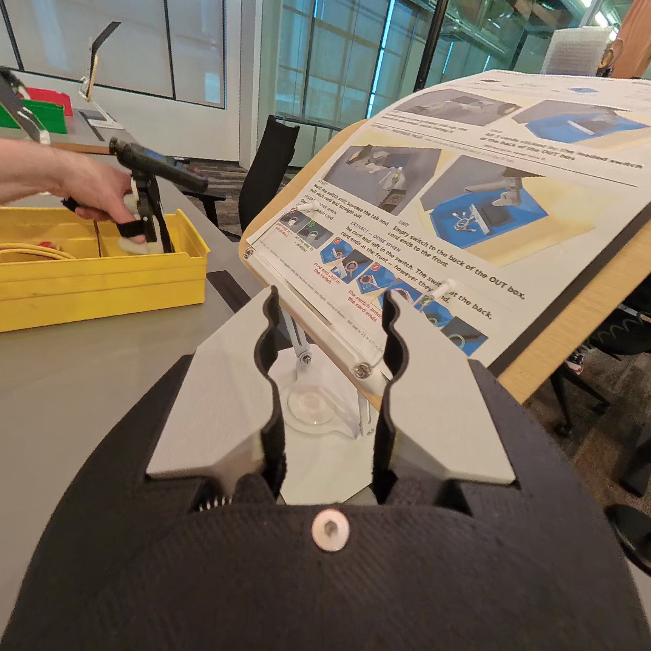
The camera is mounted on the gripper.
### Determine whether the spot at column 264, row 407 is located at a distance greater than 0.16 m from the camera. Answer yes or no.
no

